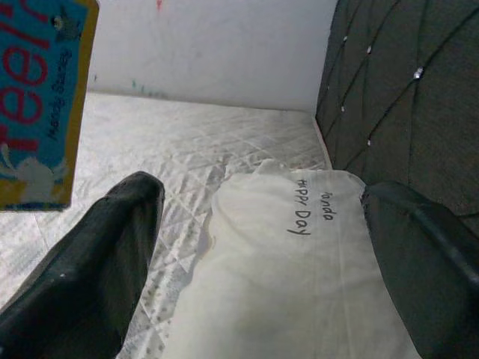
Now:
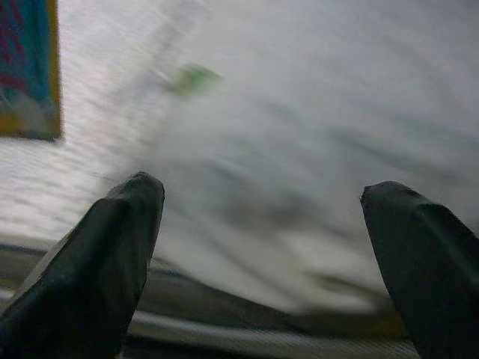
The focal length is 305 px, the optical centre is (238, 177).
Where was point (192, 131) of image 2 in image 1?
out of view
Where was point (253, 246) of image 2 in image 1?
out of view
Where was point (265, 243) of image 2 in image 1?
out of view
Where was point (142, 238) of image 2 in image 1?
on the gripper
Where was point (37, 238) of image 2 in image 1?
out of view
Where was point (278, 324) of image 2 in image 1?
out of view
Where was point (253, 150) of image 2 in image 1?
out of view
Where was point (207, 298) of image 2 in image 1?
out of view
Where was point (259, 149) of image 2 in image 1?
out of view
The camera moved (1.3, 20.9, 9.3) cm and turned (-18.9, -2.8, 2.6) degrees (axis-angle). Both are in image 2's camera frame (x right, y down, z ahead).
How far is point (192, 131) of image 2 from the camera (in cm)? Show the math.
In image 1: out of view, so can't triangulate
Estimated depth ~ 21.3 cm
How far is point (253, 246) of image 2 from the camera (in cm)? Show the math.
In image 1: out of view, so can't triangulate
Estimated depth ~ 21.9 cm
